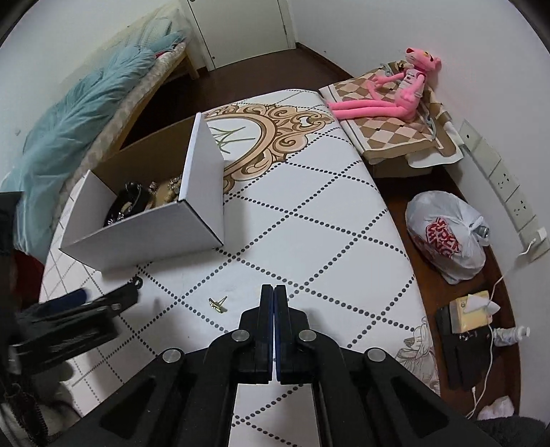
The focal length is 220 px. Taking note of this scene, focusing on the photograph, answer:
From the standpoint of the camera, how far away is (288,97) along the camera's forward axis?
1.045ft

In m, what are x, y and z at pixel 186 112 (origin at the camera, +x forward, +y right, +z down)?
(1.398, -0.651, -0.829)

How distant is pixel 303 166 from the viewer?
230 mm

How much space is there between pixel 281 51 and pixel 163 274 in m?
2.53

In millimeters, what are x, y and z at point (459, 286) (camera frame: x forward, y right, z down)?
(484, 571, 185)

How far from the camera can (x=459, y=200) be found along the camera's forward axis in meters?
0.47

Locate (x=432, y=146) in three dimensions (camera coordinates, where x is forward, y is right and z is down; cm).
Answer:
(50.9, 46.8, -23.6)

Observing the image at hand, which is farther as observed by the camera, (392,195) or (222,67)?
(222,67)

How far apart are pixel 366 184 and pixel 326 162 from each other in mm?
50

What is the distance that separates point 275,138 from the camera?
10.42 inches

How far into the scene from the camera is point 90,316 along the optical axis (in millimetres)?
94

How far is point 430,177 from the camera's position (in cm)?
68.5

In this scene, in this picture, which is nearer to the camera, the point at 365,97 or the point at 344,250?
the point at 344,250

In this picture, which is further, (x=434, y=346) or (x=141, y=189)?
(x=434, y=346)

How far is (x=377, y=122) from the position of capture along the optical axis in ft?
1.95

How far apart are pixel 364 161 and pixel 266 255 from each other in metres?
0.54

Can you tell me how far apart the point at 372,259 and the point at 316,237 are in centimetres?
5.1

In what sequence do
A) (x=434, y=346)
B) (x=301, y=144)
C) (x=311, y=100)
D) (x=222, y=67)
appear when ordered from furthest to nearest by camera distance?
1. (x=222, y=67)
2. (x=434, y=346)
3. (x=311, y=100)
4. (x=301, y=144)

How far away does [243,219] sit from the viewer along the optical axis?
209 millimetres

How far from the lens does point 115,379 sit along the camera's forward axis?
0.461ft

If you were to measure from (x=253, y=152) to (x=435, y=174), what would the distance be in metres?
0.78

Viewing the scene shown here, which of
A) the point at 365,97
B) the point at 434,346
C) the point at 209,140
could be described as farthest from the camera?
the point at 365,97

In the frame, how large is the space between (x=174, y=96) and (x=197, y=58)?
524 millimetres
